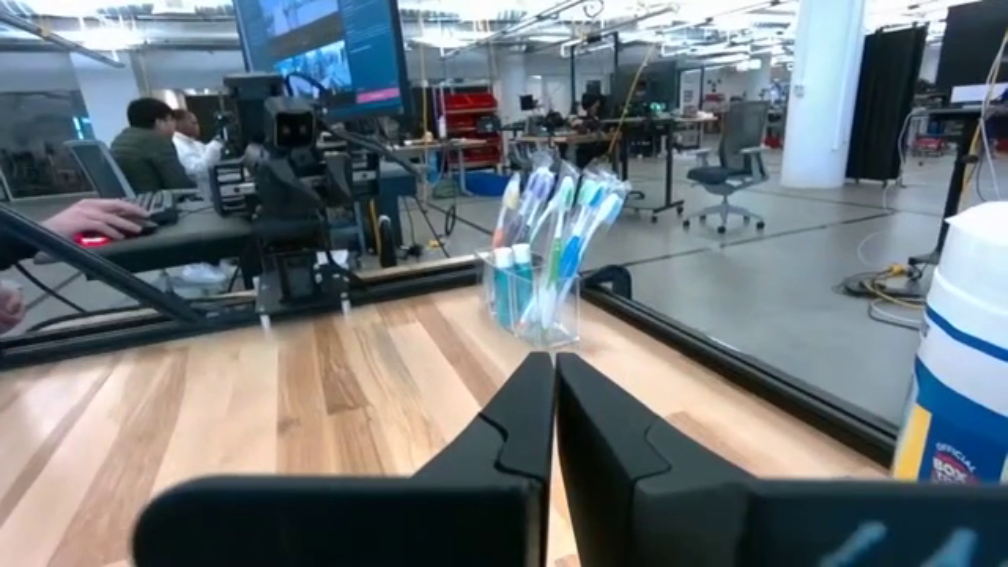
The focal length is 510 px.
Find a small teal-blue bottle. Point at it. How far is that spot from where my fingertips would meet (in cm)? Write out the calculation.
Where the fingertips would meet: at (554, 372), depth ≈ 10.9 cm
Small teal-blue bottle: at (501, 252), depth ≈ 64.2 cm
Forward = object depth - fingertip depth = 64.2 - 10.9 = 53.3 cm
Right of the fingertips ≈ -1.5 cm
Down from the fingertips ≈ -5.9 cm
Distance = sqrt(forward^2 + right^2 + down^2) = sqrt(53.3^2 + (-1.5)^2 + (-5.9)^2) = 53.6 cm
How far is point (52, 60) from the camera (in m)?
4.383
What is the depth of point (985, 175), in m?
3.119
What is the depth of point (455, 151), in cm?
545.7
